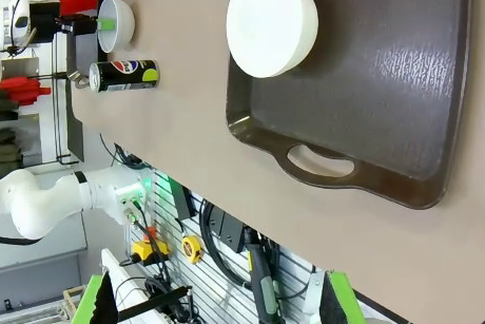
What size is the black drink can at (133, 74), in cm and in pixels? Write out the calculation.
Actual span ≈ 12.1 cm
Endpoints: (90, 77), (159, 73)
Apparent span = √((159 - 90)² + (77 - 73)²) = 69 px
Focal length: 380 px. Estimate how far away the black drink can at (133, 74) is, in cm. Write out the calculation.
Distance = focal length · actual span / apparent span = 380 · 12.1 / 69 = 66.6 cm
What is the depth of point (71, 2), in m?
0.83
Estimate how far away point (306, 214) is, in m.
0.43
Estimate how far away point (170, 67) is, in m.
0.63
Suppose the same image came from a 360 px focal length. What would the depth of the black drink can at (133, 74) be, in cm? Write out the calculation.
Distance = focal length · actual span / apparent span = 360 · 12.1 / 69 = 63.1 cm
